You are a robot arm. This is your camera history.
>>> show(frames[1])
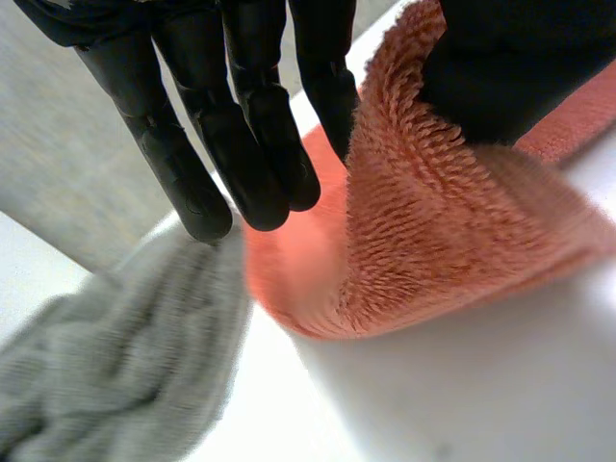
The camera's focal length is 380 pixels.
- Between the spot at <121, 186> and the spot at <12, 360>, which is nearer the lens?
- the spot at <12, 360>
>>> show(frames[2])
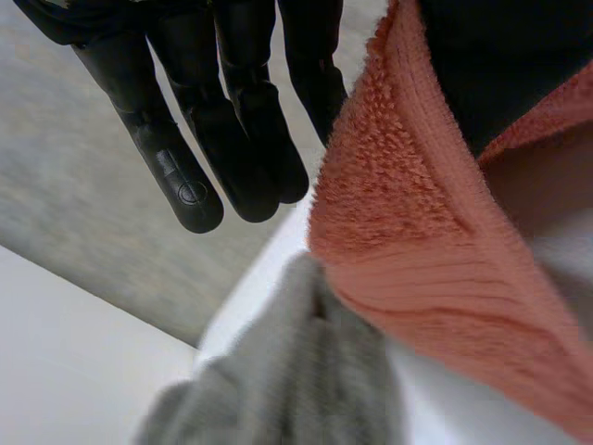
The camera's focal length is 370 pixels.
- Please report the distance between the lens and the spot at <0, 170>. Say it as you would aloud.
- five hundred twenty-seven millimetres
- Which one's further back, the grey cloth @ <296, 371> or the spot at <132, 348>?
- the spot at <132, 348>
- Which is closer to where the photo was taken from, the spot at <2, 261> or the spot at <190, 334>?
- the spot at <2, 261>
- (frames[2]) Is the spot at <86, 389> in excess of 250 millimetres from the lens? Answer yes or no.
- yes
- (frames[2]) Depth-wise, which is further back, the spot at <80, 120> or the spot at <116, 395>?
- the spot at <80, 120>
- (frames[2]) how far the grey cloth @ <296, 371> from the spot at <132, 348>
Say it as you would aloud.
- four hundred ten millimetres
